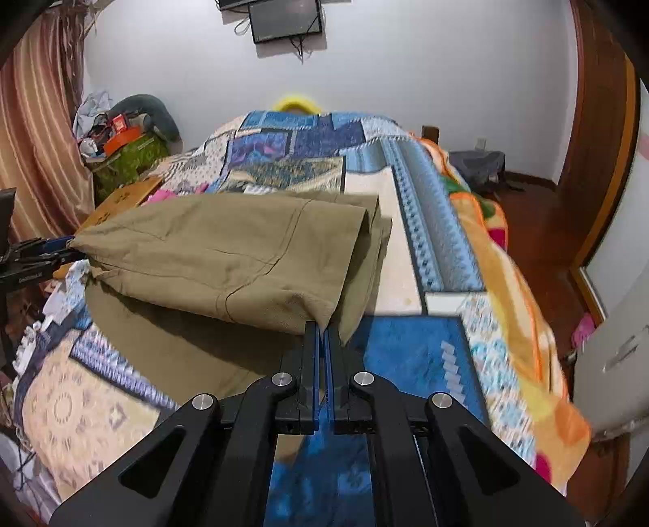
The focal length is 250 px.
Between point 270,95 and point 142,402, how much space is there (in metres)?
1.648

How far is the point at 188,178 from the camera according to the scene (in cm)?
62.3

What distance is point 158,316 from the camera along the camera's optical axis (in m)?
0.190

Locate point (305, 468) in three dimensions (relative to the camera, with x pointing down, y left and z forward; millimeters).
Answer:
(131, 8, 126)

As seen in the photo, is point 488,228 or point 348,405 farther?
point 488,228

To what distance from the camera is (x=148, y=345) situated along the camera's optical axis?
0.167 metres

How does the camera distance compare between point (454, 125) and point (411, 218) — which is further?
point (454, 125)

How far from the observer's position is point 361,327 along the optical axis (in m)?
0.226

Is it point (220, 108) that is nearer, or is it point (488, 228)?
point (488, 228)

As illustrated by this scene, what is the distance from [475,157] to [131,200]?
176.2 centimetres

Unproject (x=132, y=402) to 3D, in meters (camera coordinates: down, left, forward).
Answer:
(0.097, 0.135, 0.125)

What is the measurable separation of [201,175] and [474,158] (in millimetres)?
1460

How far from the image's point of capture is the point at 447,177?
379 millimetres

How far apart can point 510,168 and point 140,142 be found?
2685 millimetres

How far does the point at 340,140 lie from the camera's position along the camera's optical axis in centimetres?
56.4

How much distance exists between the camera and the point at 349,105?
4.234ft

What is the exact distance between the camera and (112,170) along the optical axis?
114.5 cm

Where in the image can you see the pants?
[227, 260]
